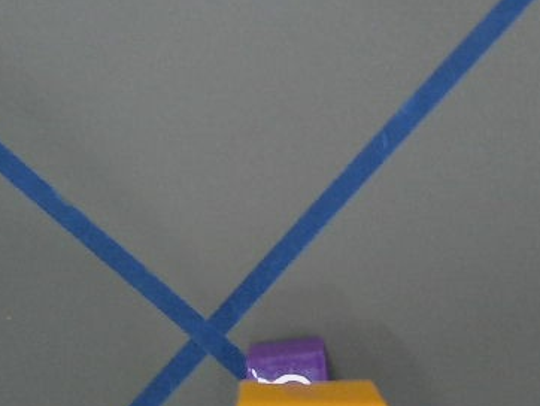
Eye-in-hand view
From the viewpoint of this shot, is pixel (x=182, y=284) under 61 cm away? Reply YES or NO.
YES.
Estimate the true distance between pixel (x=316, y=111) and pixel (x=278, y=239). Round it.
Around 5 cm, point to point.
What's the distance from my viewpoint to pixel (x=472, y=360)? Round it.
Roughly 27 cm from the viewpoint.
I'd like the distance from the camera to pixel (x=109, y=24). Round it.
Somewhere near 27 cm.
